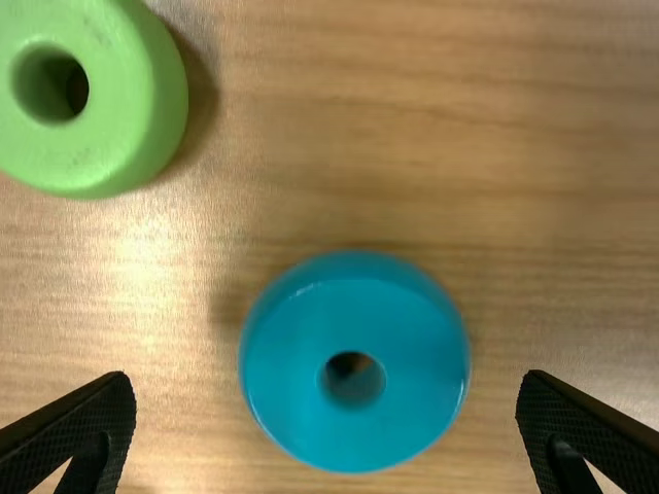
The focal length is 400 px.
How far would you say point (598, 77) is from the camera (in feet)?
0.34

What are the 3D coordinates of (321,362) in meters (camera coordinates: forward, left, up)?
(0.102, 0.000, -0.029)

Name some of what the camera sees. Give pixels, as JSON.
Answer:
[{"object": "light blue ring", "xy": [308, 411]}]

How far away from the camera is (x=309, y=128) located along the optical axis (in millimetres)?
108

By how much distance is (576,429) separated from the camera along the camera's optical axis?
73 mm

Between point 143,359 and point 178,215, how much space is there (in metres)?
0.05

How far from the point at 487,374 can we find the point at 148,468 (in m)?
0.12

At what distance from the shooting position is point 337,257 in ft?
0.34

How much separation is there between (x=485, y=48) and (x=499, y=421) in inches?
4.36

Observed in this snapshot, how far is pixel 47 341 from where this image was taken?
126 millimetres

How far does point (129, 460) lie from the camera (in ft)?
0.44

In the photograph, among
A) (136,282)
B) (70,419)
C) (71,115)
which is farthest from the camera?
(136,282)

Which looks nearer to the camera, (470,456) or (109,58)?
(109,58)

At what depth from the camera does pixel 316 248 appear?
0.381 feet

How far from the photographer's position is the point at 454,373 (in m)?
0.10

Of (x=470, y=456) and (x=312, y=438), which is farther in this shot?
(x=470, y=456)

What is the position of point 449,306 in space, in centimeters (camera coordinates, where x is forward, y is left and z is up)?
(10.3, -3.3, -1.5)

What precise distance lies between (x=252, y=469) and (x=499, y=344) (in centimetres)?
9.1
